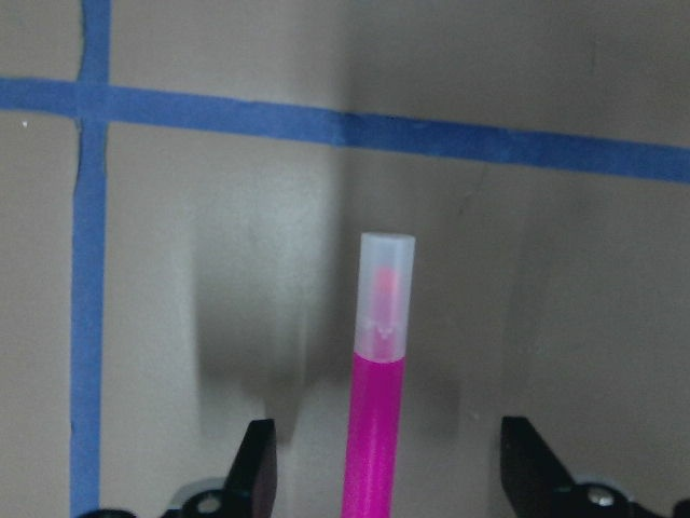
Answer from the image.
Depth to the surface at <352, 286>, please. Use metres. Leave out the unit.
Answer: 0.151
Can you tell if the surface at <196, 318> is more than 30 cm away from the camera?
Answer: nope
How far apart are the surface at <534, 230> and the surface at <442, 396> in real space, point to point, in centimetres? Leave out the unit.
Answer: 5.8
